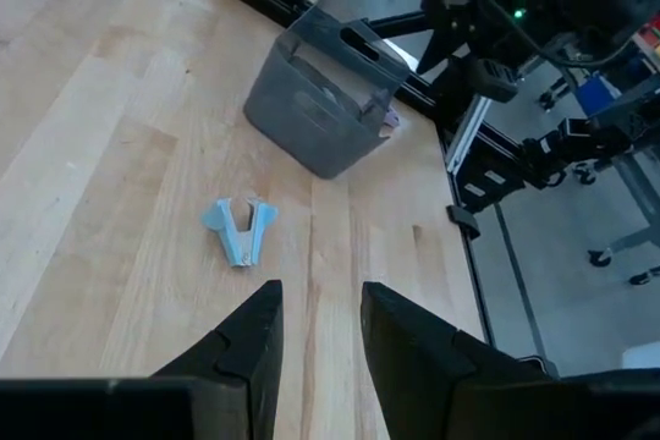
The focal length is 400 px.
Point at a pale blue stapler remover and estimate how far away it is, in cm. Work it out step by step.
Position in the image: (240, 240)
Edges: (203, 216), (261, 239)
Apparent span = √((261 − 203)² + (239 − 216)²) = 62 px
Real span ≈ 4.9 cm
Distance from the camera = focal length × real span / apparent span = 400 × 4.9 / 62 = 31.6 cm
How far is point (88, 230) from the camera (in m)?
0.26
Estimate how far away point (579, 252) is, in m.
3.04
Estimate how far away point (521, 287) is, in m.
2.33
